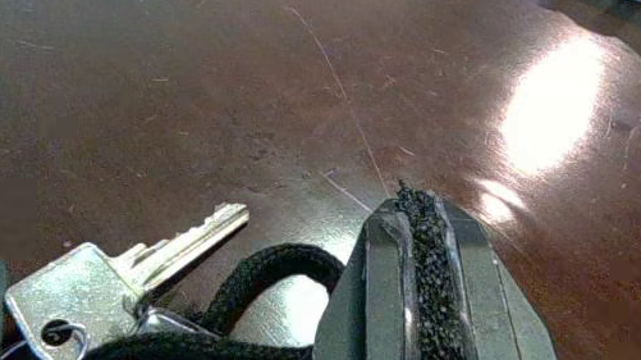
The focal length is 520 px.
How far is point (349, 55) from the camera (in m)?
0.231
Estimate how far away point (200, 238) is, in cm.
14.9
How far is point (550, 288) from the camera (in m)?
0.165
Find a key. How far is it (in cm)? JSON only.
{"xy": [88, 288], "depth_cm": 12.7}
